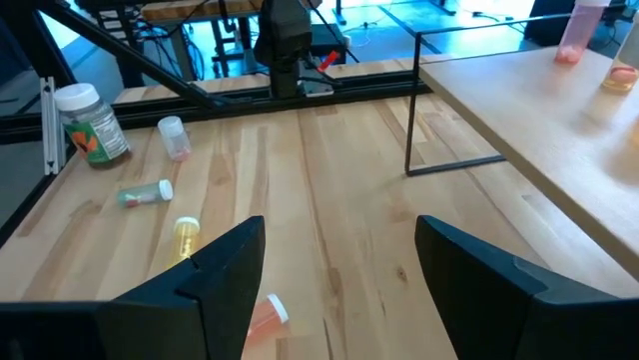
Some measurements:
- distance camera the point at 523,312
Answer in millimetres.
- Estimated at 61 millimetres.
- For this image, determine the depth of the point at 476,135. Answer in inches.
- Roughly 19.4 inches from the viewpoint.
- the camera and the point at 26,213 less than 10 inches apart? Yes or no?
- no
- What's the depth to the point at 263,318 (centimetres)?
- The point at 263,318 sits about 27.9 centimetres away.
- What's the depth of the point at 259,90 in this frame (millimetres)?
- The camera is 615 millimetres from the point at 259,90.
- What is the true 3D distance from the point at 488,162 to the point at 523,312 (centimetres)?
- approx 43.2 centimetres
